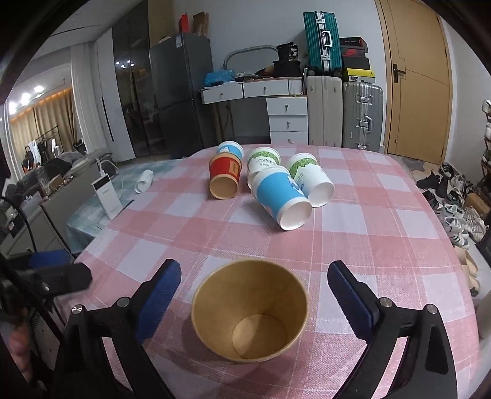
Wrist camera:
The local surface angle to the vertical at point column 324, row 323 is 90 deg.
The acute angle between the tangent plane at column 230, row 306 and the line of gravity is 3 deg.
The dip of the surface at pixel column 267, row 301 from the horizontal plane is 88 deg.
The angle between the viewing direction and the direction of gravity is 58 deg.
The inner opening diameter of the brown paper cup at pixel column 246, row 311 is 67 mm.
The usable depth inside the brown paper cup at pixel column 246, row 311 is 81 mm.
